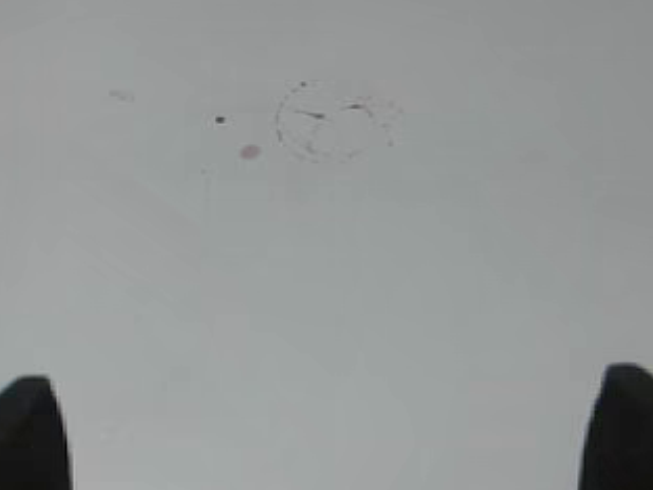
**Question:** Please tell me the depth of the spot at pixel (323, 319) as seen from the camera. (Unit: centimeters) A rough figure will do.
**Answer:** 39

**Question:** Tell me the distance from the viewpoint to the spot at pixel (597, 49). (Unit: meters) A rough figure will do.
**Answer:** 0.46

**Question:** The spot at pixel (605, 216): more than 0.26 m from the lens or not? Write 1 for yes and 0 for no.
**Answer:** 1

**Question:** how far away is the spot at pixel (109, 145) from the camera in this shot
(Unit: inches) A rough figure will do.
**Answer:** 18

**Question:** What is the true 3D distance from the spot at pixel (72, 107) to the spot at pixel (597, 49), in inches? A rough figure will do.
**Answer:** 9

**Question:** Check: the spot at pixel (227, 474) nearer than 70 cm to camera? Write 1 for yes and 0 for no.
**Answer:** 1

